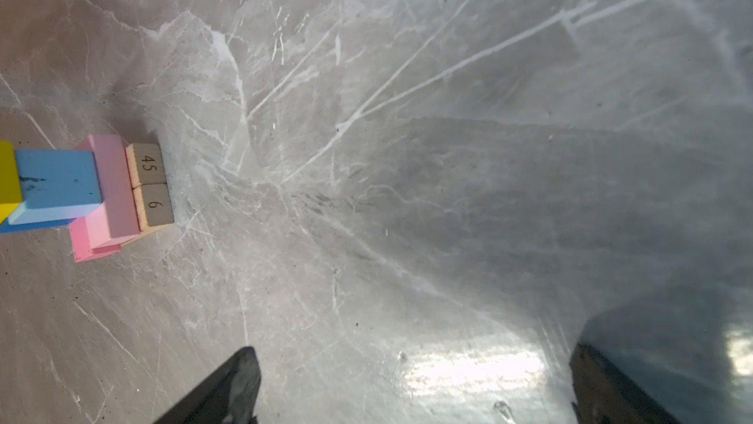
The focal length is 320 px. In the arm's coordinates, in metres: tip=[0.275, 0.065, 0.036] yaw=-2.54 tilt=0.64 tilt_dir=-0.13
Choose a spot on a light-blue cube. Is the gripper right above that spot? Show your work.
Light-blue cube: at (59, 179)
Where the gripper would land: (446, 323)
Offset right in the picture ~ -0.202 m
Offset up in the picture ~ 0.048 m
Picture right, in the arm's axes = (cos(yaw), sin(yaw)) = (cos(-2.54), sin(-2.54)) = (-0.824, -0.566)
Picture up, in the arm's axes = (-sin(yaw), cos(yaw)) = (0.566, -0.824)
Move = offset right * picture right + offset up * picture up = -0.202 * (-0.824, -0.566) + 0.048 * (0.566, -0.824) = (0.194, 0.075) m
New position = tip + move = (0.275, 0.065) + (0.194, 0.075) = (0.469, 0.140) m
Distance to move = sqrt(0.194**2 + 0.075**2) = 0.208 m
Lined up (within 0.02 m)? 0.208 >= 0.02, so no
